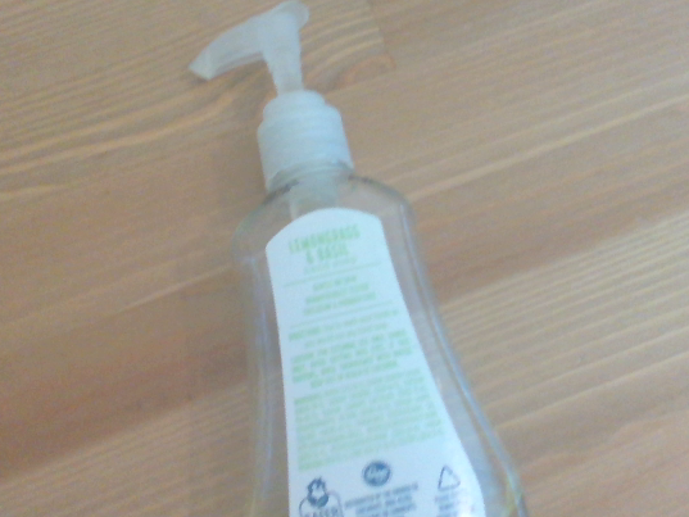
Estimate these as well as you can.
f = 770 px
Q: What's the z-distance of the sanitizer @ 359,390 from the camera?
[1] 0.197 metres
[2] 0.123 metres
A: 1
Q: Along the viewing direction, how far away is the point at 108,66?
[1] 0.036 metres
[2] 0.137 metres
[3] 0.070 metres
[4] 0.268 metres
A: 4
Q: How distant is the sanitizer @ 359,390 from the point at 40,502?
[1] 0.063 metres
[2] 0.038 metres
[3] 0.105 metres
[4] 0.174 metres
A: 3
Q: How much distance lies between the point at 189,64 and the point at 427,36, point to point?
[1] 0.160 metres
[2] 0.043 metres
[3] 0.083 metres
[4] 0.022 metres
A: 3
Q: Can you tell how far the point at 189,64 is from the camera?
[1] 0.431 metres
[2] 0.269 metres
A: 2
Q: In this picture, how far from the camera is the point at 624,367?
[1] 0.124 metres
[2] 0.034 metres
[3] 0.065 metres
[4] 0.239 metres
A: 4
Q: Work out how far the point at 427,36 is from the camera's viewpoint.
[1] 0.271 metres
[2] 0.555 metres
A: 1
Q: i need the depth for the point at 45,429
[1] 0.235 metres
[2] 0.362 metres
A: 1
